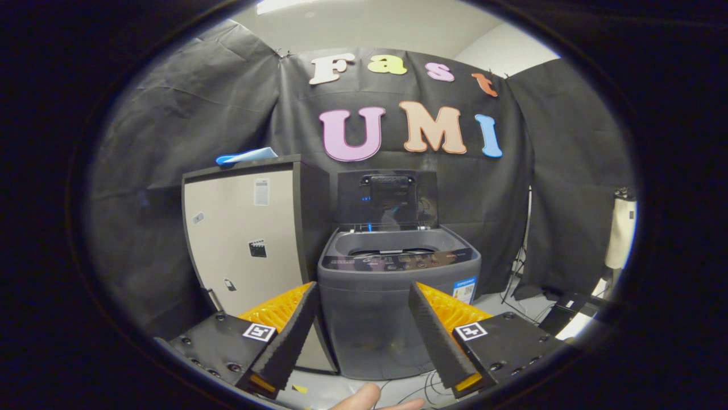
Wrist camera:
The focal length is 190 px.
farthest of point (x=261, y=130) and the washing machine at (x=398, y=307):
point (x=261, y=130)
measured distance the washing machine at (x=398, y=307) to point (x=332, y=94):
100.8cm
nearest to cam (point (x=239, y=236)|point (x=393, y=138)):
point (x=239, y=236)
